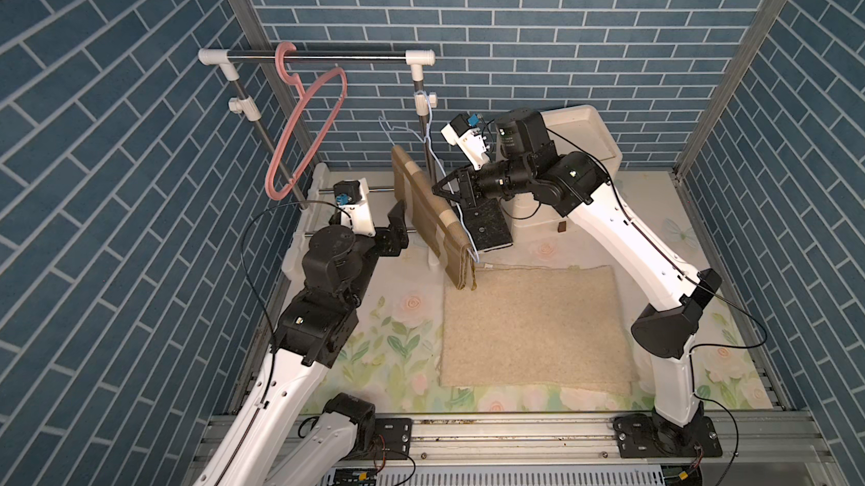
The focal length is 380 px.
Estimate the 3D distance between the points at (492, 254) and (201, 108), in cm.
72.0
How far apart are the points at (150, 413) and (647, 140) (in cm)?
131.7
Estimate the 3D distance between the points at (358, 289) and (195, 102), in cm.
53.7
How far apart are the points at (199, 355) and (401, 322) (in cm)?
39.6
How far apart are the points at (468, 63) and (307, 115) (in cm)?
50.4
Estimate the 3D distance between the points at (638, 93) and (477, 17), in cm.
49.1
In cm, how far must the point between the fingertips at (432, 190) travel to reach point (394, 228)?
9.9
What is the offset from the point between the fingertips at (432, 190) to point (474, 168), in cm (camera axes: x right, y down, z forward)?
7.6, -3.2, -6.4
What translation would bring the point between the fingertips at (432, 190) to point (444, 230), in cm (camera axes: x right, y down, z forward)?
1.2, 7.6, 7.5
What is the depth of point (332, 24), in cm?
90.9
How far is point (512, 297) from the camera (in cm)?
93.3
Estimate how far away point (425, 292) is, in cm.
95.2
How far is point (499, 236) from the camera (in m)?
1.048
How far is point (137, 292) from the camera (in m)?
0.605
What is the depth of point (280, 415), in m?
0.427
